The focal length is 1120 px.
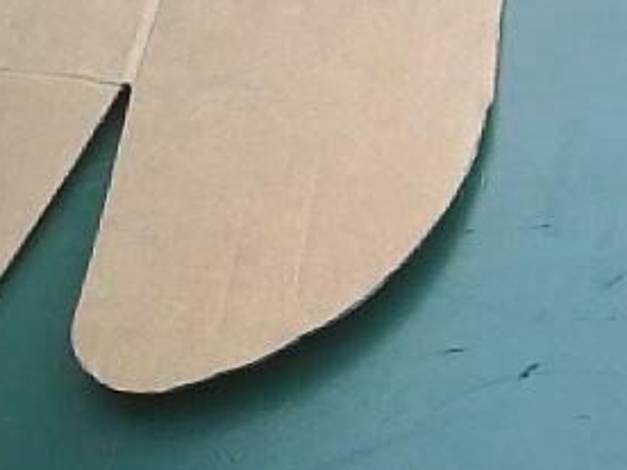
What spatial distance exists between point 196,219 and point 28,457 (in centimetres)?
6.9

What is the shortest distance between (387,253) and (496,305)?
1.18 inches

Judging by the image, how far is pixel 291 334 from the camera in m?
0.260

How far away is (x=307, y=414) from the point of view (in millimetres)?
251

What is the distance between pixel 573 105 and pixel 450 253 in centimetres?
5.5

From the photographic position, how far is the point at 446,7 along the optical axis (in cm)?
31.0

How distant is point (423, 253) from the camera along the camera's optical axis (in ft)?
0.879

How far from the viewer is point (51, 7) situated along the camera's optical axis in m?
0.325

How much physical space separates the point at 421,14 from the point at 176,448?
13.6 cm

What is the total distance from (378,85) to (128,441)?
0.113m

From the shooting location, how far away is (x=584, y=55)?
29.8 cm

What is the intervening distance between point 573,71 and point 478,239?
6.0cm

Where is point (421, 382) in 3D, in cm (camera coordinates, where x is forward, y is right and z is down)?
(25.0, 2.4, 3.3)

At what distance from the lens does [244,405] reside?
0.254 m

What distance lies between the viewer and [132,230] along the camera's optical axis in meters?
0.283

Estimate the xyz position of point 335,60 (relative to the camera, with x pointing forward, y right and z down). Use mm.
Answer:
(304, 6, -47)

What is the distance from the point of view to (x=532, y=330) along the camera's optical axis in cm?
25.2

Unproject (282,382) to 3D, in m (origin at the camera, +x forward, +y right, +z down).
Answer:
(0.256, -0.007, 0.034)
